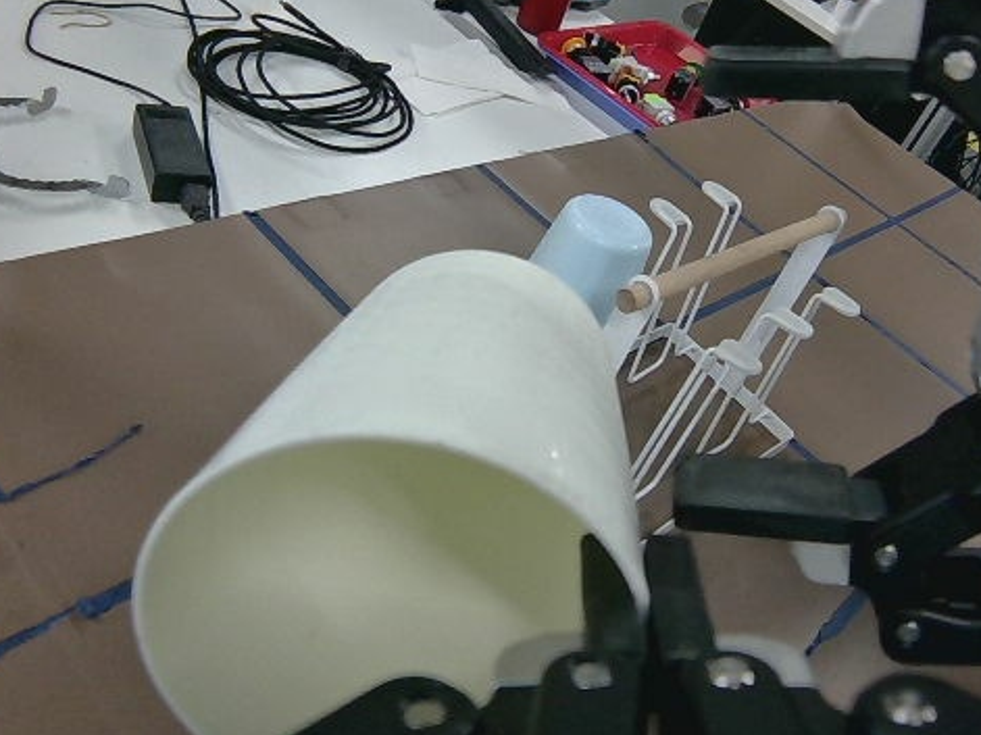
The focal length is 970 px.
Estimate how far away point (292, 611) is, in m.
0.164
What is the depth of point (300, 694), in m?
0.158
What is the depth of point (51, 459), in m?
0.495
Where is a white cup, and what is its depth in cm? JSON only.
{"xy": [384, 529], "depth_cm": 18.8}
